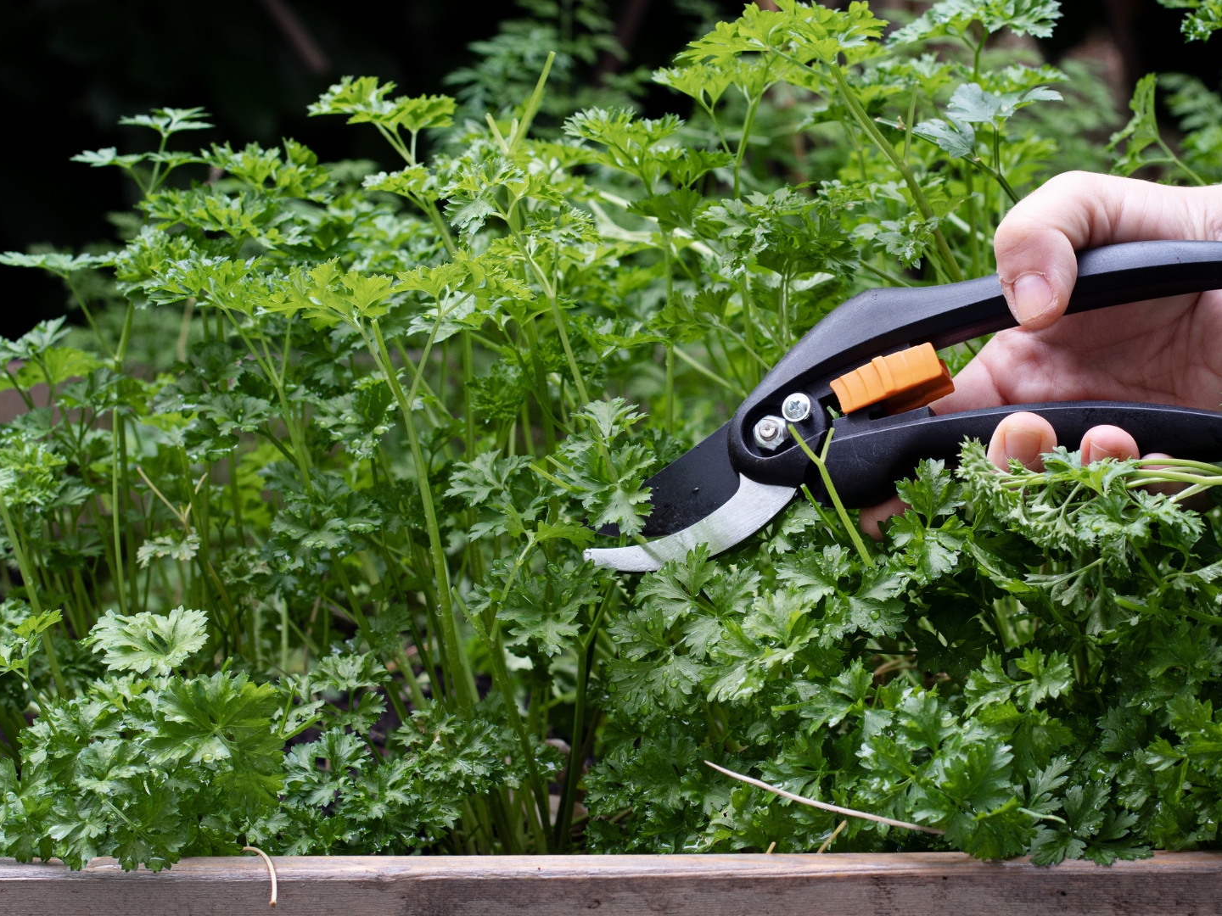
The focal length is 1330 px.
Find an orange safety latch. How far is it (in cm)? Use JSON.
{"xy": [896, 382], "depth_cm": 36.3}
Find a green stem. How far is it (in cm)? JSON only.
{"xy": [433, 532], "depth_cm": 35.7}
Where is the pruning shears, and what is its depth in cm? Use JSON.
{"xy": [899, 388], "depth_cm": 36.3}
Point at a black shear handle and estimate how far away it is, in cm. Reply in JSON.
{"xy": [990, 310], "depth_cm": 36.6}
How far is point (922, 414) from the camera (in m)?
0.37
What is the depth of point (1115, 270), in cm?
36.0
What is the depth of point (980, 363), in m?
0.43
